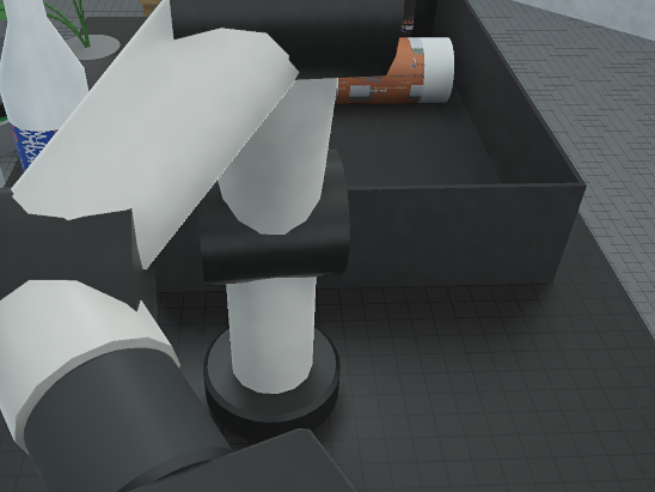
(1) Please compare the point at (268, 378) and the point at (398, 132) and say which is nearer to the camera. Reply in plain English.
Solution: Between the point at (398, 132) and the point at (268, 378), the nearer to the camera turns out to be the point at (268, 378).
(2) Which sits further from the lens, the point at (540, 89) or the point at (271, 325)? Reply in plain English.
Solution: For the point at (271, 325) versus the point at (540, 89), the deeper object is the point at (540, 89).
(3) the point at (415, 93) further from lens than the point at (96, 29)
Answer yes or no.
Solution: no
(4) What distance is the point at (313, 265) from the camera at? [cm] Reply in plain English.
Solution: In this image, the depth of the point at (313, 265) is roughly 44.3 cm.
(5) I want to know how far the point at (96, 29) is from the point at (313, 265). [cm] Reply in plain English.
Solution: Measured in 3D, the distance from the point at (96, 29) to the point at (313, 265) is 87.8 cm.
